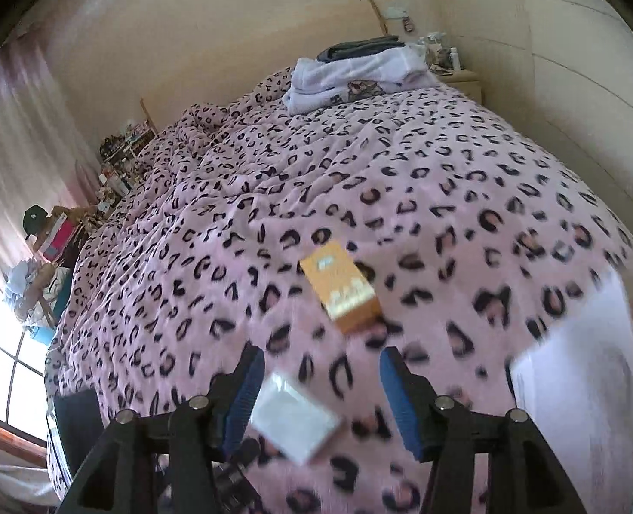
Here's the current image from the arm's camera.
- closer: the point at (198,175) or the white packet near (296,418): the white packet near (296,418)
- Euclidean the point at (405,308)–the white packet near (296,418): 14.8 centimeters
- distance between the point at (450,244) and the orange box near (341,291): 14.3 centimeters
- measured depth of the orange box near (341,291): 23.9 centimeters
